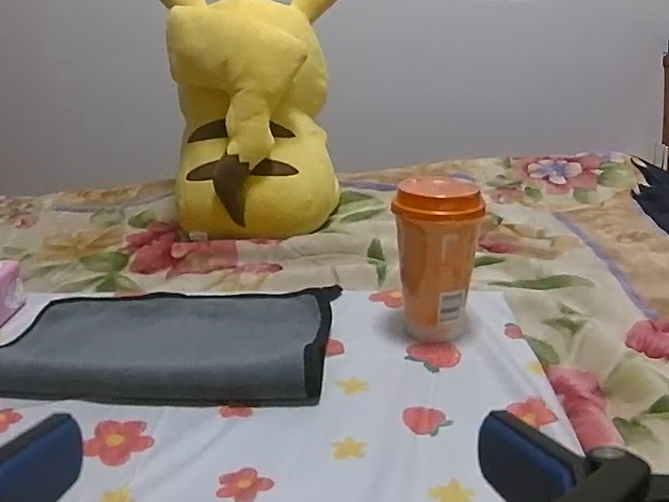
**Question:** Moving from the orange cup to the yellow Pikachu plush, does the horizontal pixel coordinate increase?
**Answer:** no

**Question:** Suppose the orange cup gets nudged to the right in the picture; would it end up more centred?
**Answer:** no

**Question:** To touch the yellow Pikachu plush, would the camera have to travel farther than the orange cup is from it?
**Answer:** yes

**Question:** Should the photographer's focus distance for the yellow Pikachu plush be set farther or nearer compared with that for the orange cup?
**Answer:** farther

